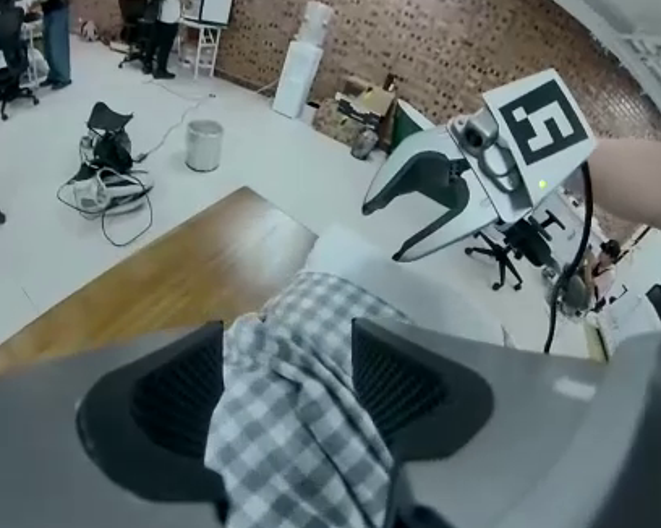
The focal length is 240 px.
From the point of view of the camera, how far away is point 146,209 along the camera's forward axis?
1055mm

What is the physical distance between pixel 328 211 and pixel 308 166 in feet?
1.76

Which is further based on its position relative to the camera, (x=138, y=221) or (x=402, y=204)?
(x=402, y=204)

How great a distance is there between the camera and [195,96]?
1855 millimetres

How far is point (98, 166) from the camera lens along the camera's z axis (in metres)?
0.79

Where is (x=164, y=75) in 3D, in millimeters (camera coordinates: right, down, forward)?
(-1838, -2075, 1805)

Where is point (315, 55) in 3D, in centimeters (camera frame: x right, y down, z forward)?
(-7.6, -211.6, 194.6)

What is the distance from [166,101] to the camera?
161.6 centimetres

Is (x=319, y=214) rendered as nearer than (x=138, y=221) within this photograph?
No

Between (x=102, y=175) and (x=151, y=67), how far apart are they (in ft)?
7.40

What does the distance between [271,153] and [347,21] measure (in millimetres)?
1824

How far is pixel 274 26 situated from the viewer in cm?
189.2

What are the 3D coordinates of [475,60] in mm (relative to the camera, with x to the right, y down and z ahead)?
(1754, -2106, 2000)

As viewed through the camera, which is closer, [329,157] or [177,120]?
[177,120]

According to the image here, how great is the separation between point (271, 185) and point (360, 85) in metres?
1.67

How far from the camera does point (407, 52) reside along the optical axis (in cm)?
204.8

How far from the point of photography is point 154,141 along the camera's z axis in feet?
4.32

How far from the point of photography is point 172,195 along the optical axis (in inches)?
46.53

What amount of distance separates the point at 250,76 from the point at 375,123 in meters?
1.66

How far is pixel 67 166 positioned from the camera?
88.9cm

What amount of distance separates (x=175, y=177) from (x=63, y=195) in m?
0.69
